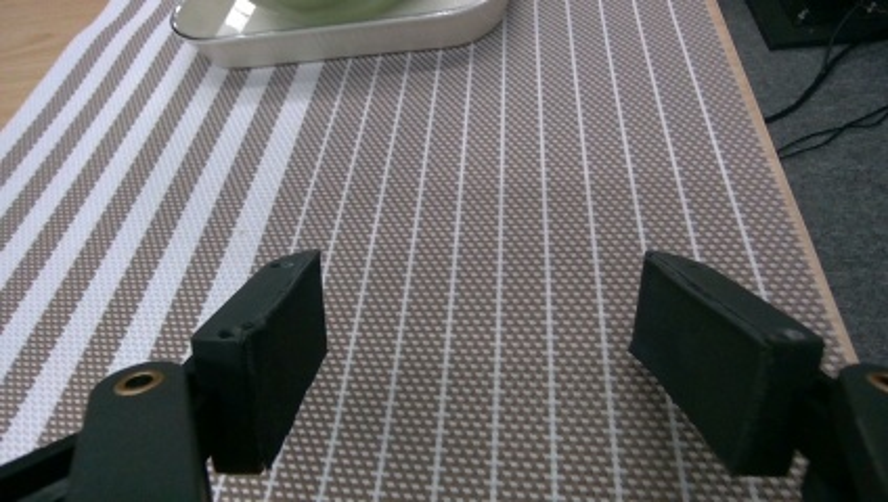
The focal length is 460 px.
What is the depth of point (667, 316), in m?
0.082
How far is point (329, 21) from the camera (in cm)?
19.8
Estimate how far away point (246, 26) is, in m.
0.217
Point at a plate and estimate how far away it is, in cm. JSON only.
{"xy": [346, 32], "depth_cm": 17.8}
